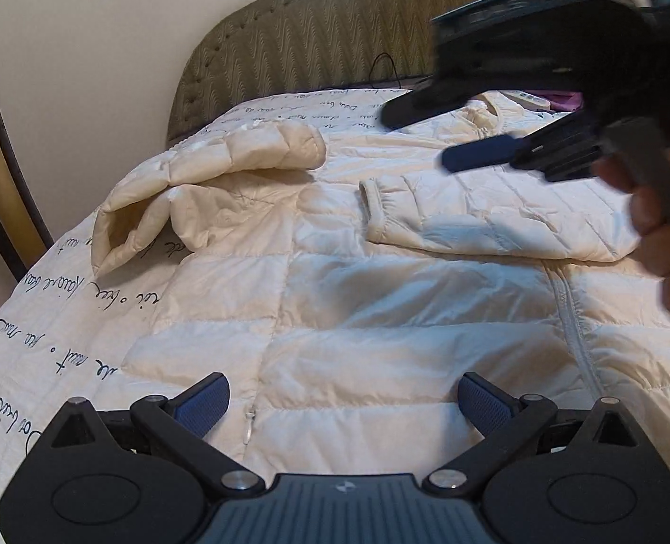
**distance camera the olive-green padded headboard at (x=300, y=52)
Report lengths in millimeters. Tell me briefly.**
The olive-green padded headboard at (x=300, y=52) is at a depth of 884 millimeters.

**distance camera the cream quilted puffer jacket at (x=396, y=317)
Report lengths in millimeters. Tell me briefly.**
The cream quilted puffer jacket at (x=396, y=317) is at a depth of 198 millimeters.

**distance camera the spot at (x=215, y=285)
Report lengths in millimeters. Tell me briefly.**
The spot at (x=215, y=285) is at a depth of 230 millimeters.

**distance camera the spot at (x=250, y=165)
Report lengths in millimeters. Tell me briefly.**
The spot at (x=250, y=165) is at a depth of 283 millimeters.

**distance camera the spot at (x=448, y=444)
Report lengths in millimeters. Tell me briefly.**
The spot at (x=448, y=444) is at a depth of 133 millimeters.

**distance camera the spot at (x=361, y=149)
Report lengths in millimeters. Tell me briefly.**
The spot at (x=361, y=149) is at a depth of 375 millimeters.

